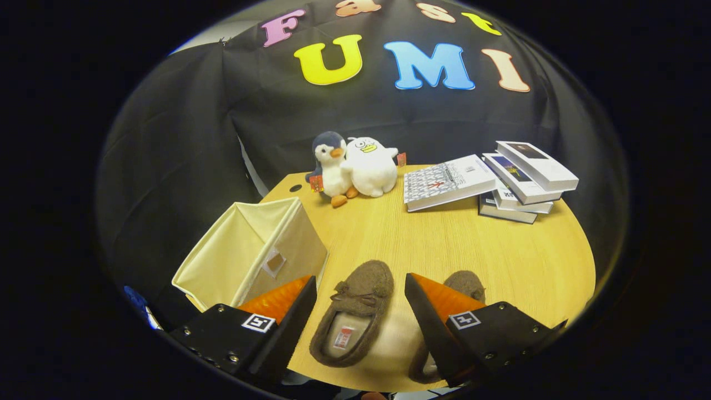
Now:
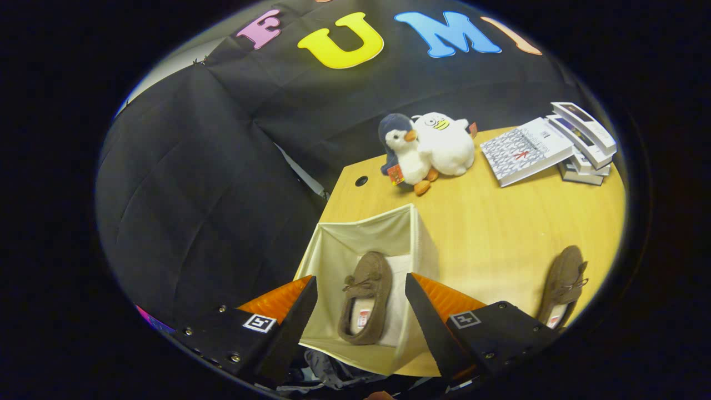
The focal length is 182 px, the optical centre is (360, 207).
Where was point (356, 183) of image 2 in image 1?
[291, 189]
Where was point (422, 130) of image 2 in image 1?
[352, 150]
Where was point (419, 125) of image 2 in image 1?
[351, 146]
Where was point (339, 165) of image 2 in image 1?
[285, 171]
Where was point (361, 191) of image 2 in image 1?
[289, 196]
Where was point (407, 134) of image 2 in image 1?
[334, 150]
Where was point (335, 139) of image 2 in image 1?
[287, 147]
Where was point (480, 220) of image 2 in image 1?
[376, 235]
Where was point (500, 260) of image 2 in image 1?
hidden
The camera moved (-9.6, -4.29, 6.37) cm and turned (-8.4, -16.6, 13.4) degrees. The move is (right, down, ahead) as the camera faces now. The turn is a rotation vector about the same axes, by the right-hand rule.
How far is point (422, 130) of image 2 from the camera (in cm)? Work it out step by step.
Match in image 1: (352, 150)
Lens distortion: too large to triangulate
Depth: about 41.1 cm
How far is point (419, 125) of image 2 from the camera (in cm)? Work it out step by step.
Match in image 1: (351, 146)
Lens distortion: too large to triangulate
Depth: about 41.9 cm
